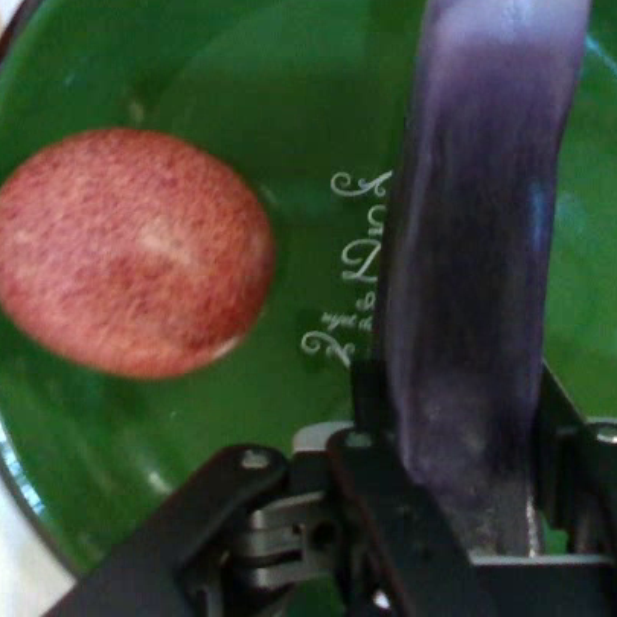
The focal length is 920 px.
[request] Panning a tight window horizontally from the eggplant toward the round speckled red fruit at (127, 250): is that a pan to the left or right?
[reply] left
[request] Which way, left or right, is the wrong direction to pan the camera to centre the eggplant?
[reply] left
